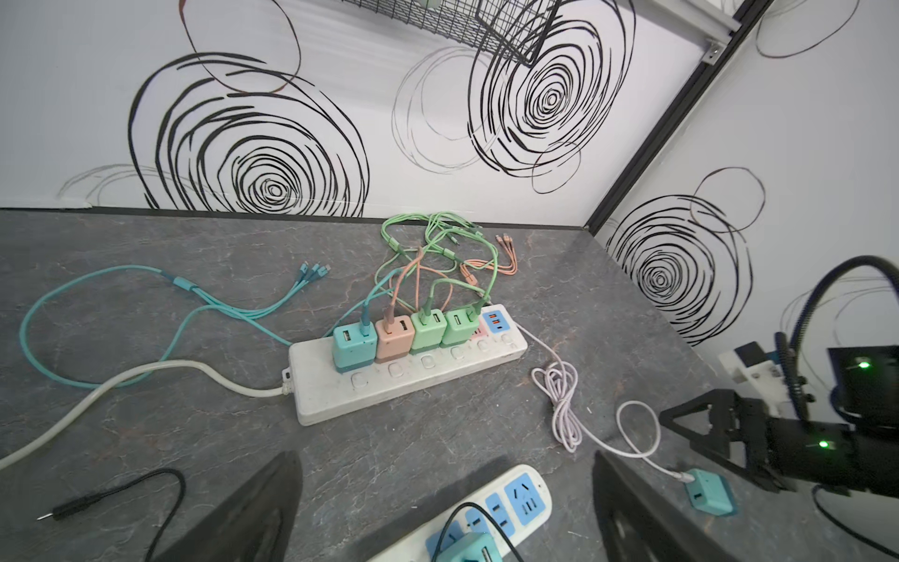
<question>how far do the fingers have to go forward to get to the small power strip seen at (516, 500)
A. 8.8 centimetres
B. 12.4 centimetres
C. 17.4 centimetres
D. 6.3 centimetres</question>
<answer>B.</answer>
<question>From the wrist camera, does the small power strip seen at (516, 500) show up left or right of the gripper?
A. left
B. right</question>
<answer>B.</answer>
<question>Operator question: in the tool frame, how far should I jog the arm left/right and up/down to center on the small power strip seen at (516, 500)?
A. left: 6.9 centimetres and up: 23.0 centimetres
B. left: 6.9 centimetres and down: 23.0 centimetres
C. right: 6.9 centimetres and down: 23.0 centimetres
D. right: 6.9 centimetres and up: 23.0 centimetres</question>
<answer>C.</answer>
